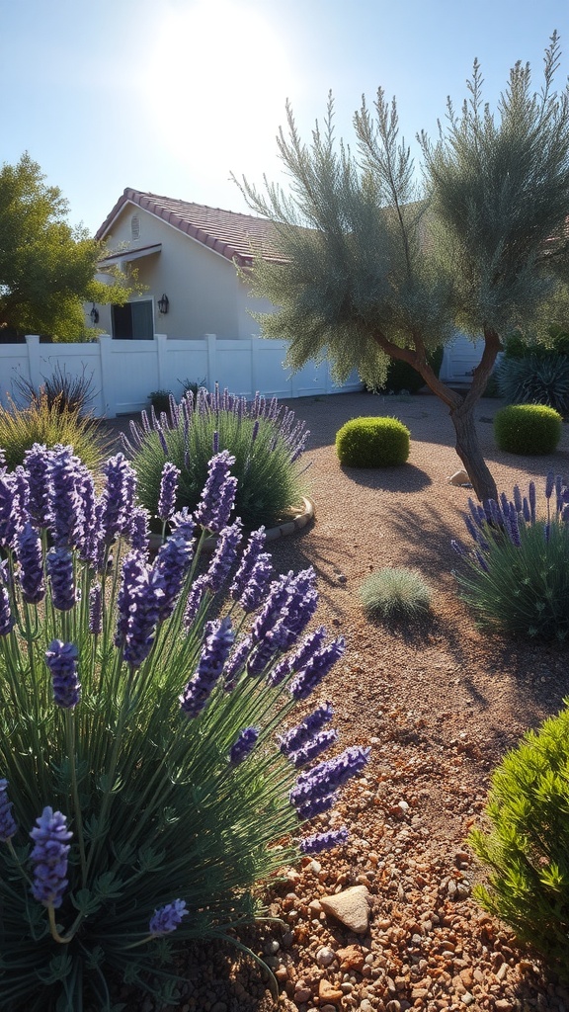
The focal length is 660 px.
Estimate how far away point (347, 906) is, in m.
2.34
